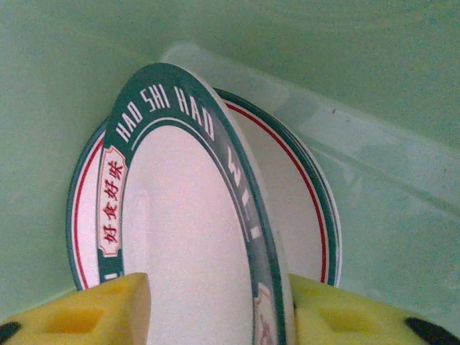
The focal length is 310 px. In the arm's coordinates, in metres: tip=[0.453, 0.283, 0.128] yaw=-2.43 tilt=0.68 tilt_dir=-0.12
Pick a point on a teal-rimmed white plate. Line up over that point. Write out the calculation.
Teal-rimmed white plate: at (186, 242)
Spot straight below the gripper: (221, 282)
Offset right in the image: about -0.017 m
Offset up in the image: about 0.009 m
Image right, in the arm's axes = (cos(yaw), sin(yaw)) = (cos(-2.43), sin(-2.43)) = (-0.757, -0.653)
Image up, in the arm's axes = (-sin(yaw), cos(yaw)) = (0.653, -0.757)
Move = offset right * image right + offset up * image up = -0.017 * (-0.757, -0.653) + 0.009 * (0.653, -0.757) = (0.019, 0.004) m
Goal = tip + move = (0.453, 0.283) + (0.019, 0.004) = (0.472, 0.287) m
Length of the move = sqrt(0.019^2 + 0.004^2) = 0.019 m
Lined up before moving (within 0.02 m)? 0.019 < 0.02, so yes
